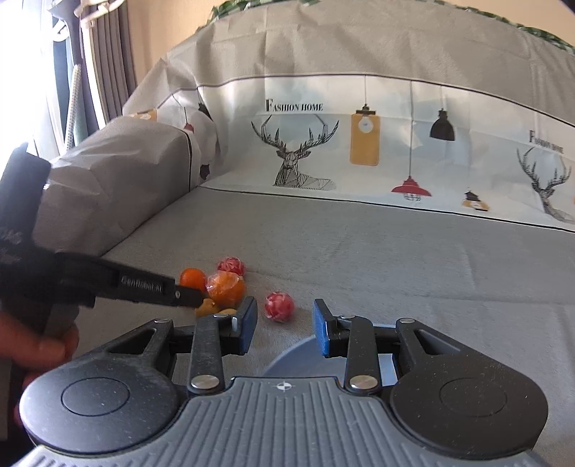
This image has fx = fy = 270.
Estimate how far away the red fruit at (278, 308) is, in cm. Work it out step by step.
Actual span ~ 3.0 cm
Edge pixels: (277, 321), (281, 292)
Span in the image = sqrt((281 - 277)**2 + (321 - 292)**2) = 29 px
Distance = focal length * actual span / span in the image = 270 * 3.0 / 29 = 27.9 cm
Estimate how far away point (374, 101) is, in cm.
47.5
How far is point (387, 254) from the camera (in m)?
0.34
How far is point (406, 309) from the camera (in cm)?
26.6
